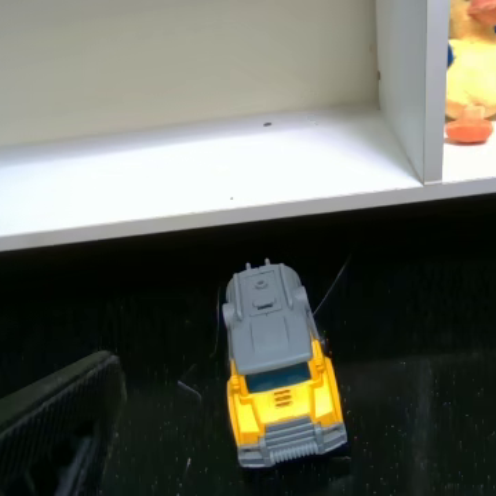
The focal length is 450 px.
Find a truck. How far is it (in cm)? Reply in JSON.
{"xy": [277, 372], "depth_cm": 22.6}
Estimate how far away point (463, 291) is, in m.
0.346
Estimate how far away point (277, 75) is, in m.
0.432
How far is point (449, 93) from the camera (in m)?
0.337
